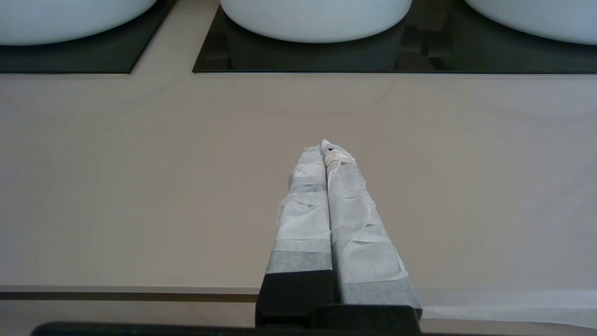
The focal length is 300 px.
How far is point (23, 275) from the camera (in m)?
0.216
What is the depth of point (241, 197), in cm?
25.3
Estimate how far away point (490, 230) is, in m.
0.230
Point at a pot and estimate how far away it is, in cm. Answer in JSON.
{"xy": [311, 21], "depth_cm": 38.0}
